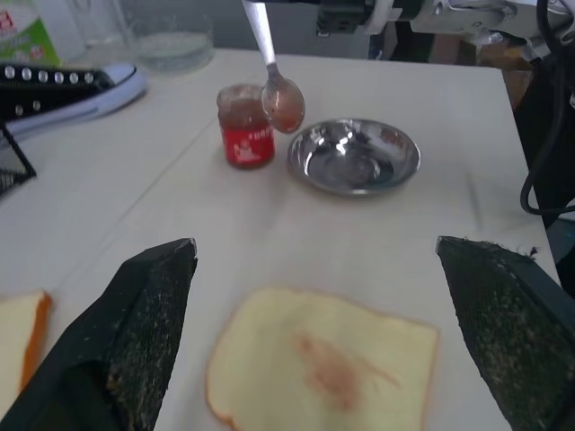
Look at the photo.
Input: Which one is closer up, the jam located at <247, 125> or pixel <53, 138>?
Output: The jam located at <247, 125>.
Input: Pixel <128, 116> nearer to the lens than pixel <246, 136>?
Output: Nope.
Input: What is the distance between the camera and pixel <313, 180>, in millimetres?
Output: About 356 millimeters.
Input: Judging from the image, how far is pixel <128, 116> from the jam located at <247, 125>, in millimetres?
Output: About 261 millimeters.
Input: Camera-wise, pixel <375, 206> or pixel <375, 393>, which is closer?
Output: Pixel <375, 393>.
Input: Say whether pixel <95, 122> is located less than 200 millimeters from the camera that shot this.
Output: Nope.
